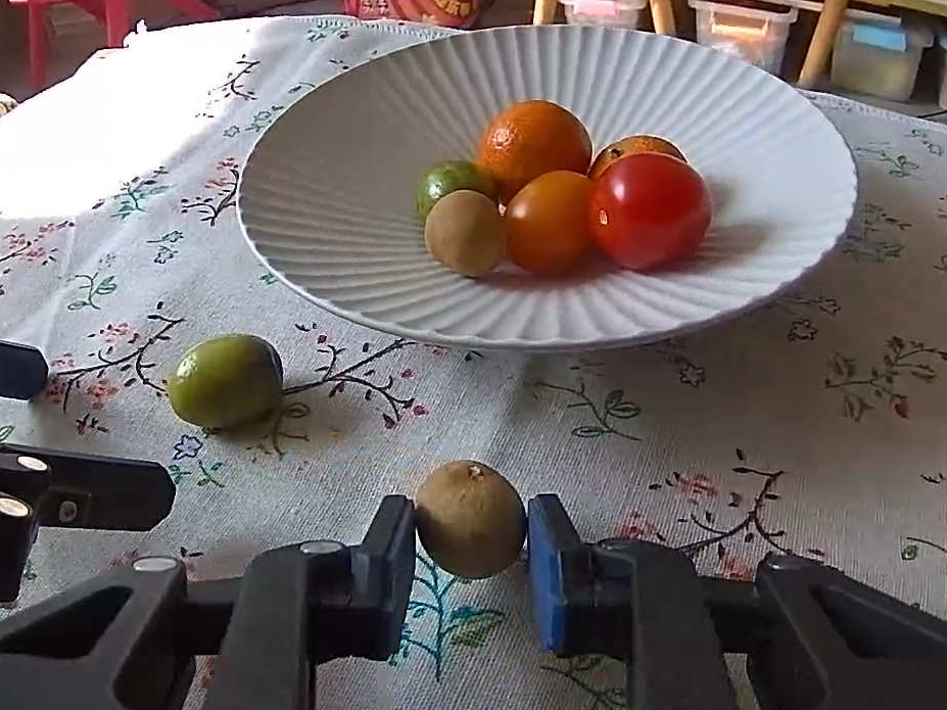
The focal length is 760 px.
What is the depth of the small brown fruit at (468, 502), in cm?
13.8
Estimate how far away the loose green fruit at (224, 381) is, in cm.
21.5
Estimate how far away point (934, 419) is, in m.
0.20
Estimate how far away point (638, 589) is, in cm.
8.5
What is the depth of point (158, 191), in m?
0.33
